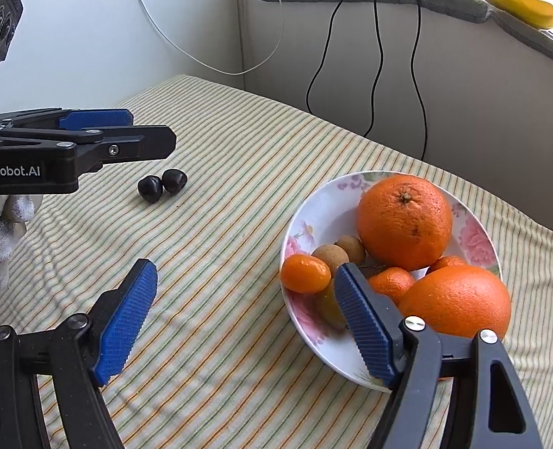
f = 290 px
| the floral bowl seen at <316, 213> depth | 21.8 centimeters |
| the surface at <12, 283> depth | 18.3 centimeters |
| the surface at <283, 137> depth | 31.4 centimeters |
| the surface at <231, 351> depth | 17.7 centimeters |
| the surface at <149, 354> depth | 16.9 centimeters |
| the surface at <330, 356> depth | 15.0 centimeters |
